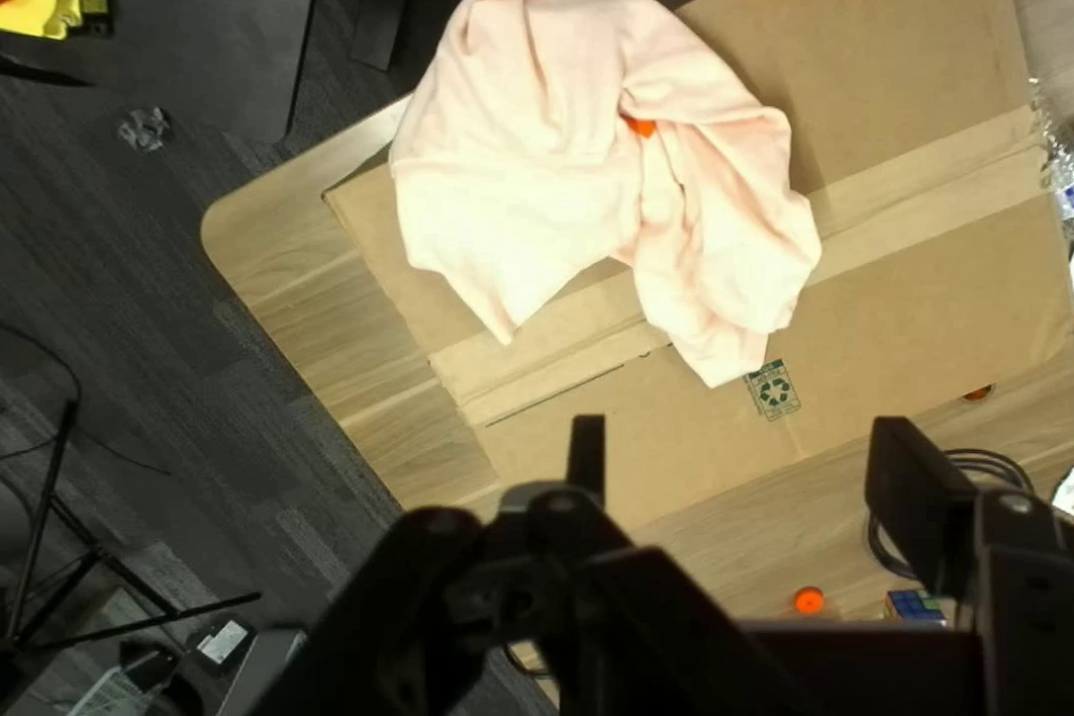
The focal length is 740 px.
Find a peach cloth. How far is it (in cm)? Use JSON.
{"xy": [543, 170], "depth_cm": 46.8}
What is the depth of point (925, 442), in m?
0.147
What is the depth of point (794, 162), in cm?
50.5
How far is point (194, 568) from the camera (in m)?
1.938
